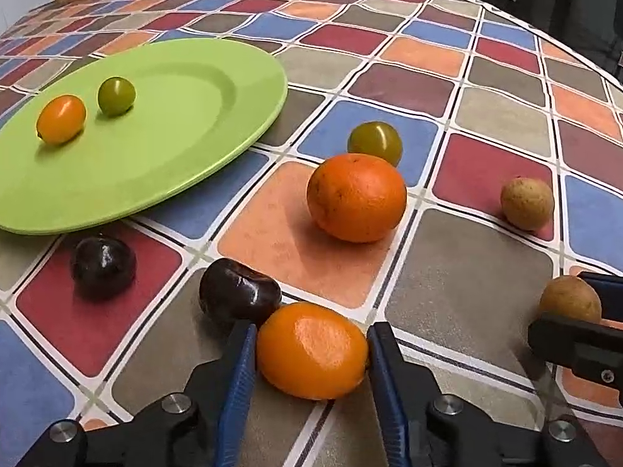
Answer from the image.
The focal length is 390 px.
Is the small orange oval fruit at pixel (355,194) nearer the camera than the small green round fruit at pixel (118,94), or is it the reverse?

The small orange oval fruit is closest.

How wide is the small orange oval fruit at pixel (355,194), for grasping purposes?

I'd put it at 3.9 cm.

